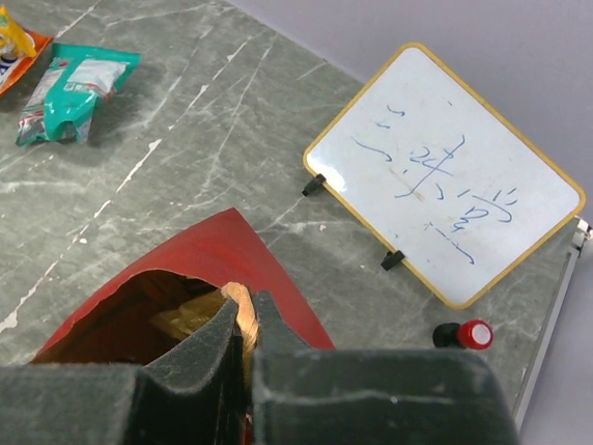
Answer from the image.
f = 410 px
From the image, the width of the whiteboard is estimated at two hundred nine millimetres.
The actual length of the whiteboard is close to two hundred ninety-seven millimetres.
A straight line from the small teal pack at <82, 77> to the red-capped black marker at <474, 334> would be five hundred seventy-eight millimetres long.
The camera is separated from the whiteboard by five hundred twenty-five millimetres.
